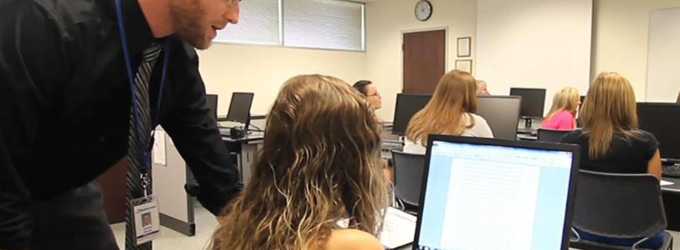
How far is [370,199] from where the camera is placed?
92cm

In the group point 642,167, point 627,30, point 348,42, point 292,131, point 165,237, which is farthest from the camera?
point 348,42

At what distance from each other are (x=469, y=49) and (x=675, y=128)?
485cm

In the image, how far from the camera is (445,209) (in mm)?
1188

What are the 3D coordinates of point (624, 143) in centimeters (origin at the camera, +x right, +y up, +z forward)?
(127, -8, 225)

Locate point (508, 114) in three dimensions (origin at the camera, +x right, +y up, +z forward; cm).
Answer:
(110, 7, 331)

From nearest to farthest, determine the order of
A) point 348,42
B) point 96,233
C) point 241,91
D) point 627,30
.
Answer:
1. point 96,233
2. point 627,30
3. point 241,91
4. point 348,42

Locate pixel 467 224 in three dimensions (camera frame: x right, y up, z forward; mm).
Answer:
(287, -222, 1153)

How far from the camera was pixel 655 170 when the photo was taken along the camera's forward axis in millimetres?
2318

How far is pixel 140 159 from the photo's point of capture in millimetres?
1160

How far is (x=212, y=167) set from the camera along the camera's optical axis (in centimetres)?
135

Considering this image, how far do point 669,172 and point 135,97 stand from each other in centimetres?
275

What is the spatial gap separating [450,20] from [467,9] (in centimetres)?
32

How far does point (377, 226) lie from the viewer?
94 cm

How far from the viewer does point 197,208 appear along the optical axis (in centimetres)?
455

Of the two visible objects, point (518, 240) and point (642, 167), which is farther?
point (642, 167)

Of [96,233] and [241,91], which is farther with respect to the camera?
[241,91]

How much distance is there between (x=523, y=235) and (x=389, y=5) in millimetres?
7637

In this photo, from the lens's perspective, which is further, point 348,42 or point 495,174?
point 348,42

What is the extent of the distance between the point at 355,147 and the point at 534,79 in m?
6.34

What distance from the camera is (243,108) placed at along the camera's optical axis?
5688 mm

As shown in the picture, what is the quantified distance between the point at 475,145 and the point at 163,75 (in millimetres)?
727

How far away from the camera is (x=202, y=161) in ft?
4.43
